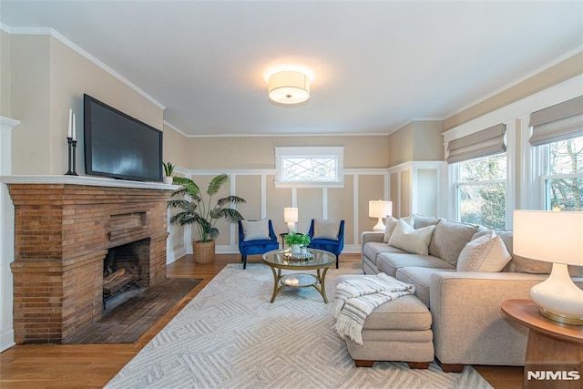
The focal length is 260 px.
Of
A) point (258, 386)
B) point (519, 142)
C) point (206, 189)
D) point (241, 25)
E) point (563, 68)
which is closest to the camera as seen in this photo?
point (258, 386)

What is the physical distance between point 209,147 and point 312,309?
409 cm

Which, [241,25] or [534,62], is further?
[534,62]

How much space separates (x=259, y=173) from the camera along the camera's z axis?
552cm

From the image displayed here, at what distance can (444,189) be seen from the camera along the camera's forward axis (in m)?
4.34

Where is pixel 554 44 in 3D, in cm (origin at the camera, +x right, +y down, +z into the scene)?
(229, -131, 228)

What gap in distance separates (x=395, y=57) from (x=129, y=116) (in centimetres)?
289

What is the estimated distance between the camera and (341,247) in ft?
14.4

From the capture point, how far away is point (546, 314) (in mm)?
1461

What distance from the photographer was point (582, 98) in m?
2.29

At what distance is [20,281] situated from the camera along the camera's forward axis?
2.13m

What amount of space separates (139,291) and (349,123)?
13.7 feet

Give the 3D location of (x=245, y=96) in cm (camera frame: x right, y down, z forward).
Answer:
(-60, -128, 341)

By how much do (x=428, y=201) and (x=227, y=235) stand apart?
3.92 meters

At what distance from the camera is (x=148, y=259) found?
3.46m

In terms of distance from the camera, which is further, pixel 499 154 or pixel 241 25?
pixel 499 154

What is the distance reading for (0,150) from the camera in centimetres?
205

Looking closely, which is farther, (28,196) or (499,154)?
(499,154)

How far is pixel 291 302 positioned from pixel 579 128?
3200 millimetres

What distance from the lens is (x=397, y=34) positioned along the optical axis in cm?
212

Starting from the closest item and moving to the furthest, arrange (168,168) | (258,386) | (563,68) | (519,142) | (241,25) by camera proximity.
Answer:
(258,386)
(241,25)
(563,68)
(519,142)
(168,168)

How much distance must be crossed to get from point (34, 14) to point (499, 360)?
13.6ft

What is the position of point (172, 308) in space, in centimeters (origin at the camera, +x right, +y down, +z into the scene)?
(-130, 124, 285)
